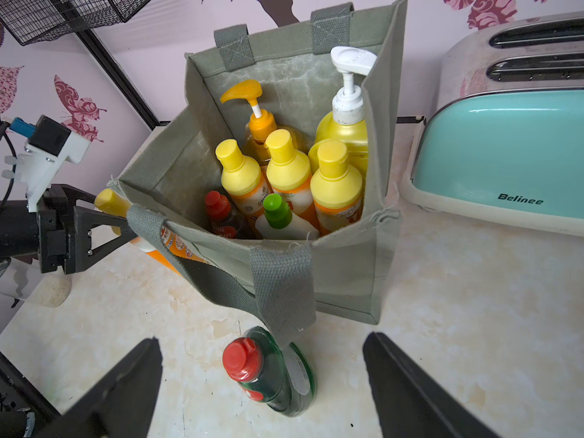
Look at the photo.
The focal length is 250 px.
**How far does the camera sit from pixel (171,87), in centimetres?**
70.9 centimetres

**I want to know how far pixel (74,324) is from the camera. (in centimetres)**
48.7 centimetres

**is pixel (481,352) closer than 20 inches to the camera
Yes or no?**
yes

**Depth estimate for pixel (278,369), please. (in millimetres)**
233 millimetres

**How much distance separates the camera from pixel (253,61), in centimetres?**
29.4 centimetres

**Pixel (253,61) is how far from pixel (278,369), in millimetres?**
320 millimetres

